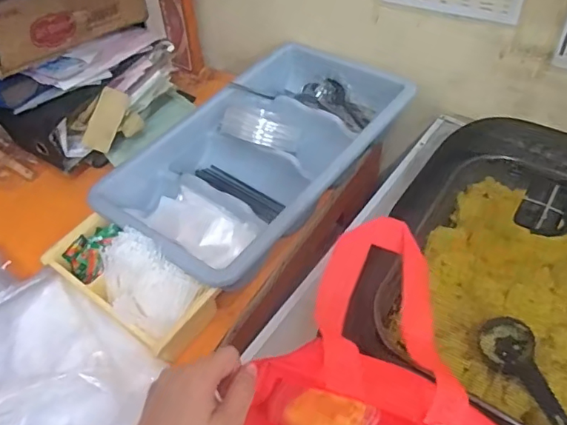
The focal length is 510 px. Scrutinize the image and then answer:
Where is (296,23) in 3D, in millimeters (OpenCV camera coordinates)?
(24, -356, 945)

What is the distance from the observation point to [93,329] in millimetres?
648

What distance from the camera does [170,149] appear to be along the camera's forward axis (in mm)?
819

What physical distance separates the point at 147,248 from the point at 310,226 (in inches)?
9.69

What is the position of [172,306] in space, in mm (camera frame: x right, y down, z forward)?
(-137, 115, 631)

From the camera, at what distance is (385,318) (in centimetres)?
57.2

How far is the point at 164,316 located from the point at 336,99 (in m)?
0.505

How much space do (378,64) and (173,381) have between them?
719 mm

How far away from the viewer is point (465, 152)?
30.96 inches

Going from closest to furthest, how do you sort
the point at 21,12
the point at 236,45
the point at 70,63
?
the point at 21,12 < the point at 70,63 < the point at 236,45

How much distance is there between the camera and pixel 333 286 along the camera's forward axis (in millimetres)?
478

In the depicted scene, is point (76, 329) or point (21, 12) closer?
point (76, 329)

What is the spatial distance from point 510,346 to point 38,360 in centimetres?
53.7

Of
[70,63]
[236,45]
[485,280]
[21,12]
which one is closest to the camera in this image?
[485,280]

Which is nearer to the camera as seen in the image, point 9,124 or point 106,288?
point 106,288

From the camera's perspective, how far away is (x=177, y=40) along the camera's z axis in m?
1.013

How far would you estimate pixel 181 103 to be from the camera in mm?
959

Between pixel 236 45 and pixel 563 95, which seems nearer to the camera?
pixel 563 95

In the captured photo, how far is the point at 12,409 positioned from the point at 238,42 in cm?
78.5

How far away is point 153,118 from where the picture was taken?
3.058 ft

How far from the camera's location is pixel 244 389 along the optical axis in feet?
1.117

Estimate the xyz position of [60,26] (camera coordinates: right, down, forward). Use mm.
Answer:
(-349, -291, 773)

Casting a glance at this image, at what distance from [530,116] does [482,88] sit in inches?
3.32
